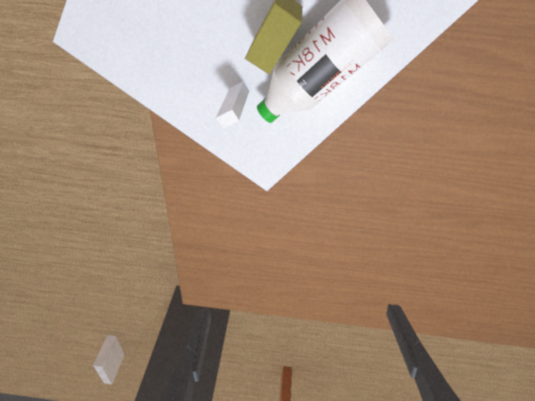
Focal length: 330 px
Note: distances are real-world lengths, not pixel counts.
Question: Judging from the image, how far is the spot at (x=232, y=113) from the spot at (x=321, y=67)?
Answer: Approx. 10.8 centimetres.

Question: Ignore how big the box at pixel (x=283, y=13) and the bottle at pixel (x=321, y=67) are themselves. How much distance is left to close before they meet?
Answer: Approx. 0.6 centimetres.

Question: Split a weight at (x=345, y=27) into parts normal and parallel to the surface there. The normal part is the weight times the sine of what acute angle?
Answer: Approx. 58°.

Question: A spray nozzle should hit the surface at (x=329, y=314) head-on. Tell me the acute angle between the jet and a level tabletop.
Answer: Approx. 90°.

